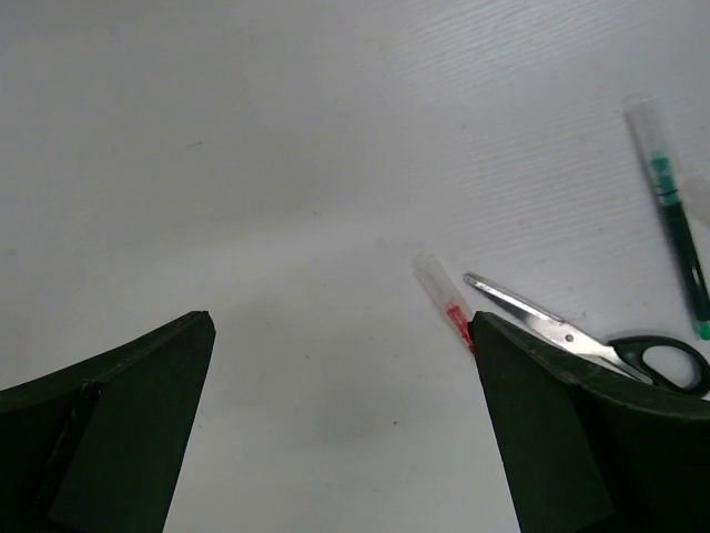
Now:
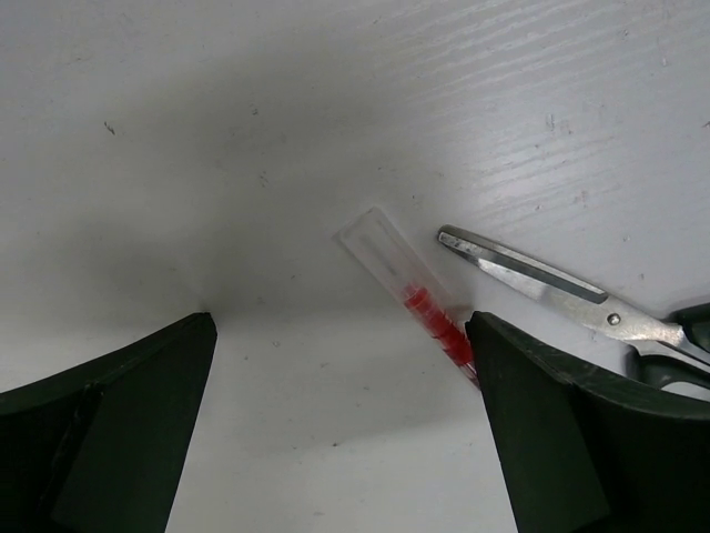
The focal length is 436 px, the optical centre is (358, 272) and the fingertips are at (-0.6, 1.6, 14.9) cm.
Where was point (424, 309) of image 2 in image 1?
[457, 318]
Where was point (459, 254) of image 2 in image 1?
[476, 289]
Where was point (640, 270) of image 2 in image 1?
[582, 310]
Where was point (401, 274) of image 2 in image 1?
[445, 295]
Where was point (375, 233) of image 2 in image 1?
[432, 268]
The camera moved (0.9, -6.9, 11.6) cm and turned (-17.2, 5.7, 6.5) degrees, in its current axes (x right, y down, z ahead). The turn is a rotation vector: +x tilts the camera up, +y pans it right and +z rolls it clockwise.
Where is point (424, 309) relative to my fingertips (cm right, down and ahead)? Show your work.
In image 1: (457, 318)
Lens distortion: small
Without the rotation = (457, 318) rotated by (17.2, -5.7, -6.5) degrees = (410, 177)
Parallax in y = 177 - 309 = -132 px
Pixels from centre = 177 - 272 = -95 px
Depth = (focal length · move down - pixels from centre · move ahead) / parallax = (436 · (-6.9) - (-95) · 11.6) / (-132) = (-3008.4 - (-1102)) / (-132) = -1906.4 / (-132) = 14.4 cm
Right of the camera = (x - centre x) · depth / focal length = (424 - 358) · 14.4 / 436 = 2.2 cm
Down from the camera = (y - centre y) · depth / focal length = (309 - 272) · 14.4 / 436 = 1.2 cm
Offset = (right, down, depth) - fingertips = (2.2, 1.2, 14.4) - (-0.6, 1.6, 14.9) = (2.8, -0.4, -0.5) cm
Is that point where the fingertips would close? maybe
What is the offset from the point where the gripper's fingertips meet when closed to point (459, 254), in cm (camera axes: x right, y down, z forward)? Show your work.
In image 1: (476, 289)
Lens distortion: small
Without the rotation = (476, 289) rotated by (17.2, -5.7, -6.5) degrees = (428, 145)
Parallax in y = 145 - 254 = -109 px
Pixels from centre = 145 - 272 = -127 px
Depth = (focal length · move down - pixels from centre · move ahead) / parallax = (436 · (-6.9) - (-127) · 11.6) / (-109) = (-3008.4 - (-1473.2)) / (-109) = -1535.2 / (-109) = 14.1 cm
Right of the camera = (x - centre x) · depth / focal length = (459 - 358) · 14.1 / 436 = 3.3 cm
Down from the camera = (y - centre y) · depth / focal length = (254 - 272) · 14.1 / 436 = -0.6 cm
Offset = (right, down, depth) - fingertips = (3.3, -0.6, 14.1) - (-0.6, 1.6, 14.9) = (3.9, -2.2, -0.8) cm
Is that point where the fingertips would close? no
